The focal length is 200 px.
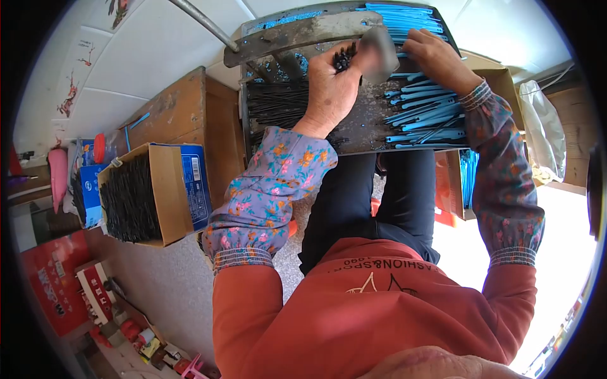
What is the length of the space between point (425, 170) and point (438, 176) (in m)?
0.222

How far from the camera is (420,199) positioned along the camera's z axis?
1.254 feet

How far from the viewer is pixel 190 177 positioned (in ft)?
1.171

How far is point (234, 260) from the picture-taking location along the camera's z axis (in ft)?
0.710

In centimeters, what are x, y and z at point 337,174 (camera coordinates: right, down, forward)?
(7.1, -3.6, 42.7)

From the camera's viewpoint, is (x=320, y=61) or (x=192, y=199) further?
(x=192, y=199)

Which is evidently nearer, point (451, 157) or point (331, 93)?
point (331, 93)

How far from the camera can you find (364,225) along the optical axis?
414 mm

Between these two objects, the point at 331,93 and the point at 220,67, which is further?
the point at 220,67

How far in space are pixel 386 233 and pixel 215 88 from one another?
611 millimetres

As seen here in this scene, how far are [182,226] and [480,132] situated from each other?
0.520 m

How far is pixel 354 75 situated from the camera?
179mm

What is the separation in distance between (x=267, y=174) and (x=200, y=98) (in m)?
0.340

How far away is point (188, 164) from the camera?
1.151 ft

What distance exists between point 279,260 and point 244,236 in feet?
3.037

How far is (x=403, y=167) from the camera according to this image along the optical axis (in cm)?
38.1

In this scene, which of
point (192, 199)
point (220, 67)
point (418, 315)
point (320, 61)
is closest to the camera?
point (418, 315)

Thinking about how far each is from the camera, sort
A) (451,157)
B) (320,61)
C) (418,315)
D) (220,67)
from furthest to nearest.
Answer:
(220,67) → (451,157) → (320,61) → (418,315)

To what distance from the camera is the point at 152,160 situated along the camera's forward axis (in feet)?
0.808

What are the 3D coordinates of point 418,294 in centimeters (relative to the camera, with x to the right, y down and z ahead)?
(13.5, 12.4, 17.9)

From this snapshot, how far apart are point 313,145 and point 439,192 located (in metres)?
0.524

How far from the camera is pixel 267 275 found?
0.221 meters

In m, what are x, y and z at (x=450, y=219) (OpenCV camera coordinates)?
(0.575, 0.112, 0.609)
